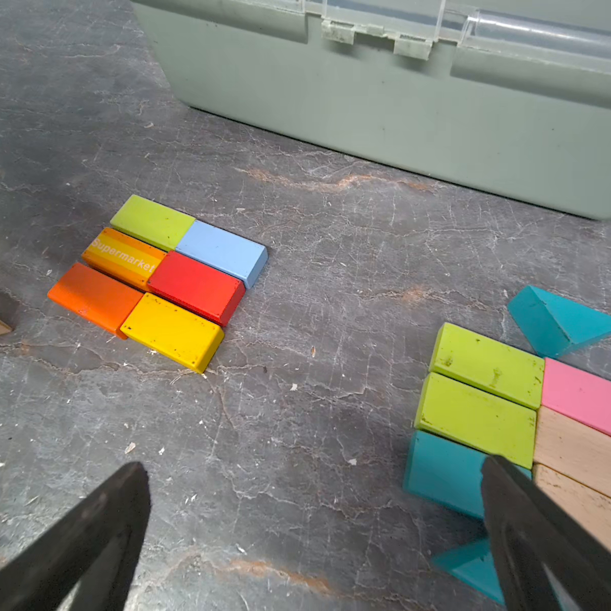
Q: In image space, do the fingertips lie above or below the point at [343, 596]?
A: Above
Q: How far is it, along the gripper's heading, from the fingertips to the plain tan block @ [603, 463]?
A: 6.3 cm
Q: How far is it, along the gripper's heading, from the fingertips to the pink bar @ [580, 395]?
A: 9.0 cm
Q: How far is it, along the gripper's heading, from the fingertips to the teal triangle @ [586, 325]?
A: 11.0 cm
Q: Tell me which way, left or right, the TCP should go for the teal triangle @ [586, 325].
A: Right
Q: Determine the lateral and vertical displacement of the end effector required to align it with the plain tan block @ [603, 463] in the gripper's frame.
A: Right: 15.2 cm, down: 6.6 cm
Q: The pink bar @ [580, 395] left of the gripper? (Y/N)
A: N
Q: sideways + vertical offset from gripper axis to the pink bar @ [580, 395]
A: Right: 15.2 cm, down: 4.7 cm
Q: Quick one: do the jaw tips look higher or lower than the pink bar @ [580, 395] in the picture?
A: Lower
